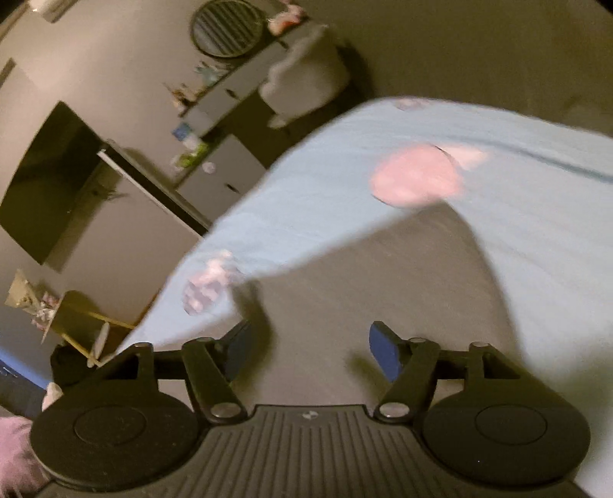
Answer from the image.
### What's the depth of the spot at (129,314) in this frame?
72.6 in

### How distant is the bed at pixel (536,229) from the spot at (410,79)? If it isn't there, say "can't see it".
46.4 in

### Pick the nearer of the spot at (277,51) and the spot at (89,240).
the spot at (277,51)

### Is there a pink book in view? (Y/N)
N

